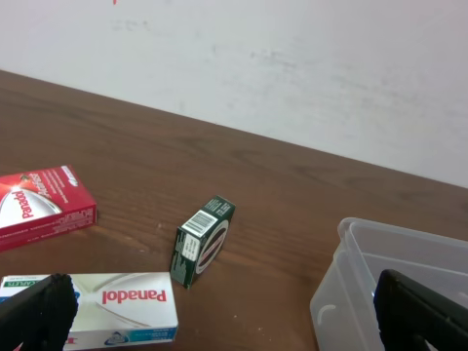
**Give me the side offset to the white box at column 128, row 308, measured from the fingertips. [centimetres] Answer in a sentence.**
The left-right offset of the white box at column 128, row 308 with respect to the end effector is 6.5 centimetres left.

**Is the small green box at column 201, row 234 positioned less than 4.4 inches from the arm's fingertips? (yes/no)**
no

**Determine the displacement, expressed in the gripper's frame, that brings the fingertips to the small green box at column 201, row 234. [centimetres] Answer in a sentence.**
The TCP reaches the small green box at column 201, row 234 after a tool-frame translation of 1.3 centimetres left, 8.5 centimetres down and 14.1 centimetres forward.

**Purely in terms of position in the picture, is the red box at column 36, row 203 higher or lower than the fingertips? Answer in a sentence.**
In the picture, the red box at column 36, row 203 appears higher than the fingertips.

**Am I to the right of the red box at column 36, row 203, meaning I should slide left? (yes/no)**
yes

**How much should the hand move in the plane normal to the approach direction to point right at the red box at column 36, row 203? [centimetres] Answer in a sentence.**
The alignment correction needed for the red box at column 36, row 203 in gripper coordinates is 16.6 centimetres left and 7.7 centimetres down.

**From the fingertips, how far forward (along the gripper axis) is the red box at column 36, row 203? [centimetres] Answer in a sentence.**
The forward offset of the red box at column 36, row 203 from the gripper's fingertips along the gripper's axis is 17.7 centimetres.

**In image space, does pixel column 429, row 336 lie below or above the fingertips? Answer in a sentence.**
In the image, pixel column 429, row 336 is below the fingertips.

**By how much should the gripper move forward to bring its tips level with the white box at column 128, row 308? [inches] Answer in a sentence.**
Projected onto the approach axis, the distance from the fingertips to the white box at column 128, row 308 comes to 3.7 inches.

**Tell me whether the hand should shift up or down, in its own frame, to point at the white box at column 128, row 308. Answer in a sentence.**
For pointing at the white box at column 128, row 308, the required vertical shift in the gripper's own frame is down.

